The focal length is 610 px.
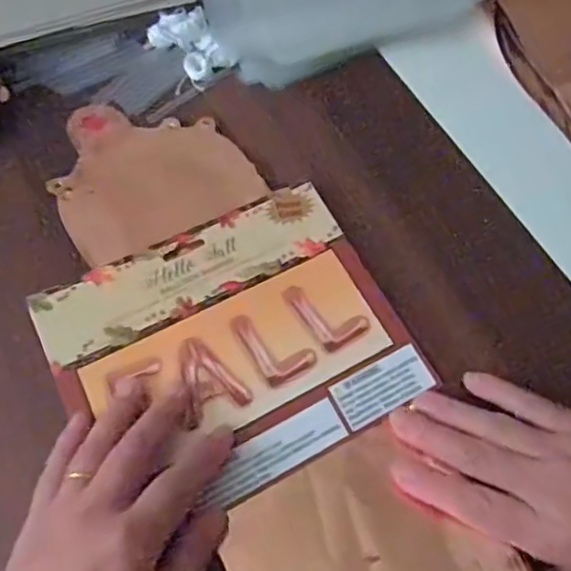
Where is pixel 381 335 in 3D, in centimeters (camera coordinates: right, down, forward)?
(5.8, 3.0, 36.6)

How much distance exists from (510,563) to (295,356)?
0.152m

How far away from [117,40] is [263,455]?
1.107 ft

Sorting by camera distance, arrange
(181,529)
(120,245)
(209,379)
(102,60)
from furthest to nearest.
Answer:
(102,60)
(120,245)
(209,379)
(181,529)

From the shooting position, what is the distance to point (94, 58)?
1.522 ft

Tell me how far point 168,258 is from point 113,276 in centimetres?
3.5

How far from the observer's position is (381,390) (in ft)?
1.162

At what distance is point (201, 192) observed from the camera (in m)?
0.412

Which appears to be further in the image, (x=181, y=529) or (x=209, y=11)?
(x=209, y=11)

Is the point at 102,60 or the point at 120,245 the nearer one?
the point at 120,245

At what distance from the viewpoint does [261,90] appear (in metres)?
0.467

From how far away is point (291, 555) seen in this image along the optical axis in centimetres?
31.5

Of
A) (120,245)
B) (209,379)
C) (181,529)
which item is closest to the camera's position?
(181,529)

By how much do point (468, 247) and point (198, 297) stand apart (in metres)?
0.179

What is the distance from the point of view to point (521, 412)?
1.089 ft

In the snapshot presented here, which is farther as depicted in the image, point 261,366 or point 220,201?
point 220,201

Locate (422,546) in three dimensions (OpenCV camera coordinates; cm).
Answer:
(7.0, 13.3, 32.1)

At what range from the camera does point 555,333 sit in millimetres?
369

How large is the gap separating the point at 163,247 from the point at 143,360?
0.074m

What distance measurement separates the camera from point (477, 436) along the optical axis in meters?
0.328

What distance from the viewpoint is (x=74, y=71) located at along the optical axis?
45.6 centimetres

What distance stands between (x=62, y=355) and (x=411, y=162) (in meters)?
0.264

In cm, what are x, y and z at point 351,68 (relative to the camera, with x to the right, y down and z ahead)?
(5.3, -17.5, 47.7)
